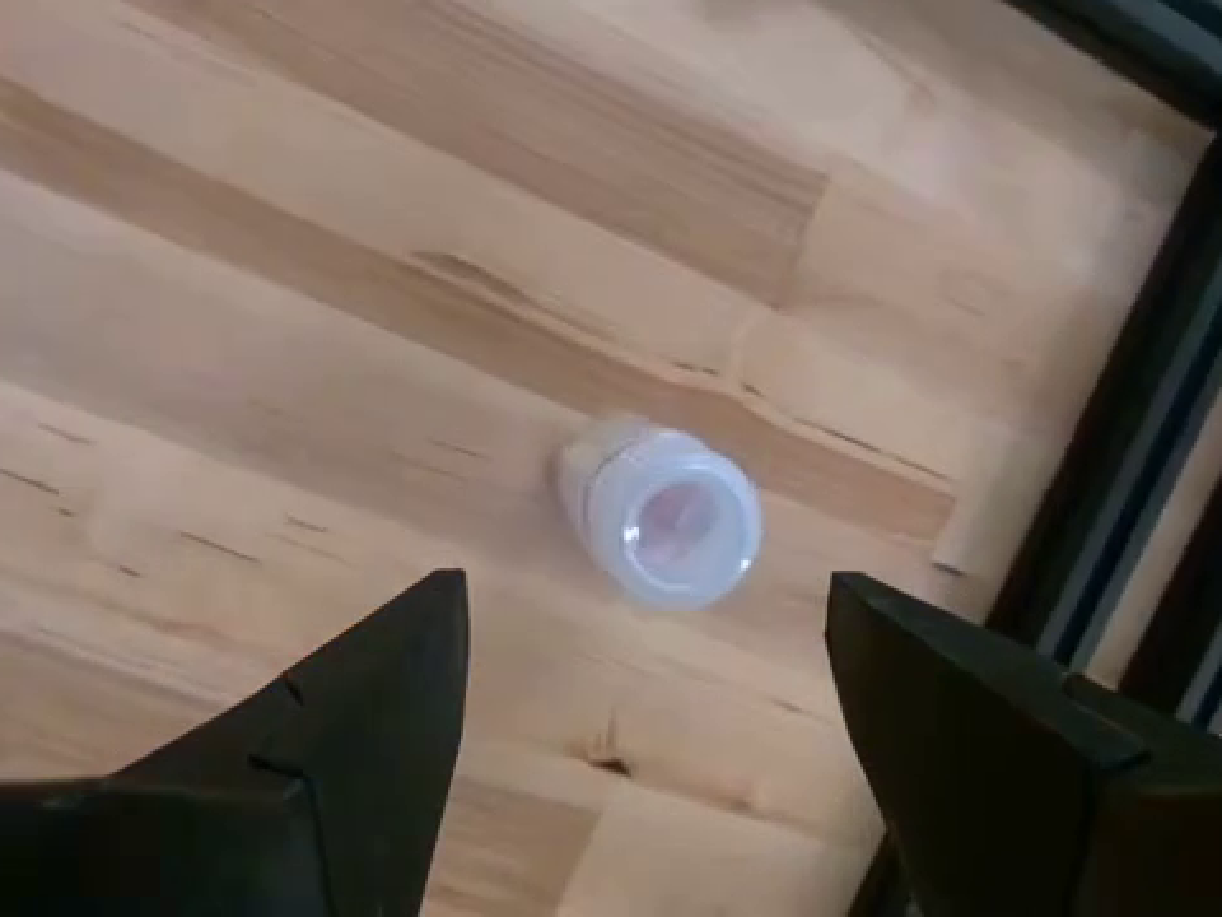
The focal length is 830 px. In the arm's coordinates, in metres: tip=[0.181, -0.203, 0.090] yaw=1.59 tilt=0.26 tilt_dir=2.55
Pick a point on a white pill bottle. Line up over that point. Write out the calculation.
White pill bottle: pixel (660, 518)
Going straight down, the gripper lands at: (563, 476)
Error right in the image: about 0.013 m
Error up in the image: about -0.001 m
Image right, in the arm's axes = (cos(yaw), sin(yaw)) = (cos(1.59), sin(1.59)) = (-0.019, 1.000)
Image up, in the arm's axes = (-sin(yaw), cos(yaw)) = (-1.000, -0.019)
Move = error right * image right + error up * image up = 0.013 * (-0.019, 1.000) + (-0.001) * (-1.000, -0.019) = (0.001, 0.013) m
Goal = tip + move = (0.181, -0.203) + (0.001, 0.013) = (0.182, -0.190) m
Distance to move = sqrt(0.001^2 + 0.013^2) = 0.013 m
Lined up already (within 0.02 m)? 0.013 < 0.02, so yes
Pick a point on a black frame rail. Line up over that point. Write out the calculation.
Black frame rail: pixel (1131, 464)
Going straight down, the gripper lands at: (563, 476)
Error right in the image: about 0.155 m
Error up in the image: about 0.001 m
Image right, in the arm's axes = (cos(yaw), sin(yaw)) = (cos(1.59), sin(1.59)) = (-0.019, 1.000)
Image up, in the arm's axes = (-sin(yaw), cos(yaw)) = (-1.000, -0.019)
Move = error right * image right + error up * image up = 0.155 * (-0.019, 1.000) + 0.001 * (-1.000, -0.019) = (-0.004, 0.155) m
Goal = tip + move = (0.181, -0.203) + (-0.004, 0.155) = (0.177, -0.048) m
Distance to move = sqrt((-0.004)^2 + 0.155^2) = 0.155 m
Lined up already (within 0.02 m)? 0.155 >= 0.02, so no
